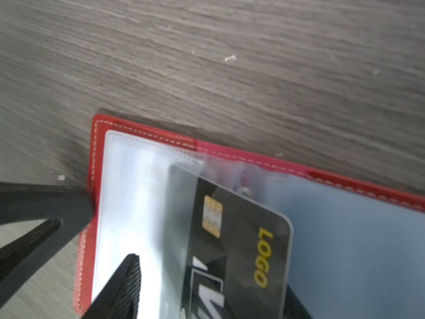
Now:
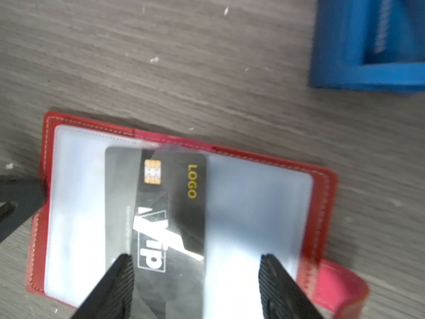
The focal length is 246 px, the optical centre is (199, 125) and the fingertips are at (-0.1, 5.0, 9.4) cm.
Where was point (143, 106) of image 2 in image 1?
[212, 119]
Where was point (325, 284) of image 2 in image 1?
out of view
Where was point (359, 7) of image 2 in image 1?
out of view
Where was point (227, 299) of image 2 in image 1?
out of view
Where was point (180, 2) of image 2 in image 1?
out of view
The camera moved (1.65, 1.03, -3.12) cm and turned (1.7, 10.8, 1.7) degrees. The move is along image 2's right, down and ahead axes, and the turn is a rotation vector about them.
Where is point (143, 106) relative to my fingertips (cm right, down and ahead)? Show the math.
Match in image 1: (212, 119)
Lens distortion: small
Without the rotation = (212, 119) rotated by (-1.7, -10.8, -1.7) degrees = (165, 127)
Parallax in x = 165 - 143 = 22 px
Pixels from centre = 165 - 199 = -34 px
Depth = (focal length * move right - pixels from centre * move ahead) / parallax = (246 * 1.65 - (-34) * (-3.12)) / 22 = (405.9 - 106.08) / 22 = 299.82 / 22 = 13.6 cm
Right of the camera = (x - centre x) * depth / focal length = (143 - 199) * 13.6 / 246 = -3.1 cm
Down from the camera = (y - centre y) * depth / focal length = (106 - 125) * 13.6 / 246 = -1.1 cm
Offset = (right, down, depth) - fingertips = (-3.1, -1.1, 13.6) - (-0.1, 5.0, 9.4) = (-3.0, -6.1, 4.2) cm
Would closing now pinch that exact spot? no
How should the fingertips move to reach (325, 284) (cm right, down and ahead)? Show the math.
Match in image 1: out of view, so can't triangulate
Depth by eye: about 11.5 cm
Right of the camera: about 6.0 cm
Down from the camera: about 7.0 cm
Offset = (right, down, depth) - fingertips = (6.0, 7.0, 11.5) - (-0.1, 5.0, 9.4) = (6.1, 2.0, 2.1) cm
Would closing now pinch that exact spot? no
